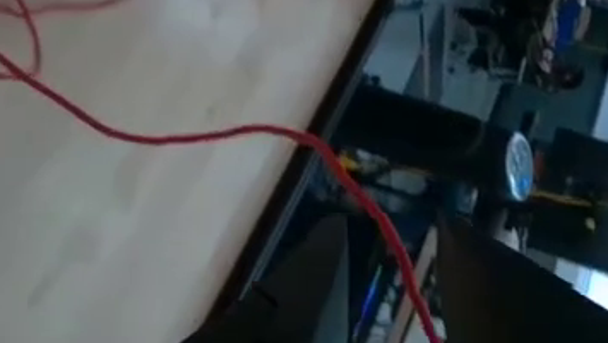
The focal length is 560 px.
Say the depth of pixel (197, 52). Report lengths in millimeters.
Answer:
About 355 mm
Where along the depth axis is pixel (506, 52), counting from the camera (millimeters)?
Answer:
About 4240 mm
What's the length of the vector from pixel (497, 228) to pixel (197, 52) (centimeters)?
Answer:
About 241.1 cm
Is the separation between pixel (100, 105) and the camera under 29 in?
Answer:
Yes
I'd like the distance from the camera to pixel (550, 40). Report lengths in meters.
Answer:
About 4.101 m
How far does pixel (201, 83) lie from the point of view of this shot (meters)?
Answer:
About 0.371 m
